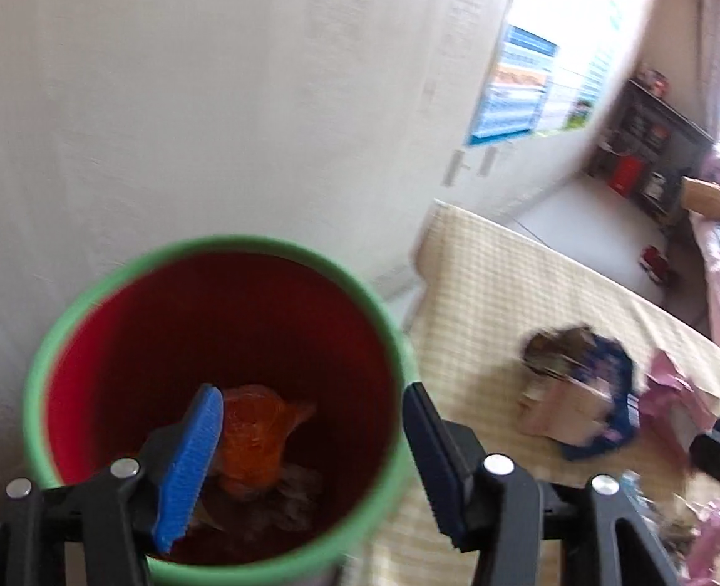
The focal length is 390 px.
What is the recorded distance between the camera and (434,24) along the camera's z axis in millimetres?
438

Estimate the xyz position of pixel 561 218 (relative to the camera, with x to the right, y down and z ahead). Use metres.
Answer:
(0.910, -0.327, 1.535)

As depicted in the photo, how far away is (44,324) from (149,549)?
1.311 feet

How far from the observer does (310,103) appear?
1.315ft

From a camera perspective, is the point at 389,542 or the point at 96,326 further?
the point at 96,326

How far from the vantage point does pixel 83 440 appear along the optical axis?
205 millimetres

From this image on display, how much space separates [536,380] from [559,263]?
0.213 m

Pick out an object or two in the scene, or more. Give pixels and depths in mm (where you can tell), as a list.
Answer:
- orange bag [260, 434]
- red bin [78, 352]: 211 mm

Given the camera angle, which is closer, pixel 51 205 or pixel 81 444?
pixel 81 444

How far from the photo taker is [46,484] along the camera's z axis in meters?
0.122

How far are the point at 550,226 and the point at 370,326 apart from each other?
1458 mm

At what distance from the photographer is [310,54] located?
1.151 ft

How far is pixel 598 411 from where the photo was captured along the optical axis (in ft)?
0.751

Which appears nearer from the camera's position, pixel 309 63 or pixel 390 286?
pixel 309 63

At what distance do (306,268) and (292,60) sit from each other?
9.14 inches

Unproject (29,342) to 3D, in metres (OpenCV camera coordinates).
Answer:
(-0.364, 0.056, 0.309)

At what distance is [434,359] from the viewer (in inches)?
11.24

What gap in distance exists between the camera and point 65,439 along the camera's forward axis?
17.5cm
